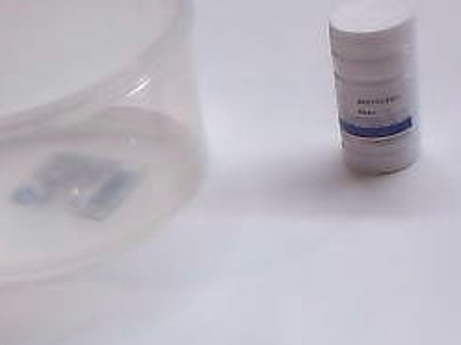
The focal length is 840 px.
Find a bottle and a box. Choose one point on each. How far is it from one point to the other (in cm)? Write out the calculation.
Bottle: at (374, 89), depth ≈ 32.6 cm
Box: at (43, 123), depth ≈ 30.3 cm
Offset in the image plane ≈ 12.5 cm
Depth offset = 32.6 − 30.3 = 2.3 cm
Straight-line distance = √(offset in the image plane² + depth offset²) = √(12.5² + 2.3²) = 12.7 cm
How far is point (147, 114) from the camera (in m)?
0.334
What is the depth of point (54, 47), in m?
0.434
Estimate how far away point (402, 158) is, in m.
0.345
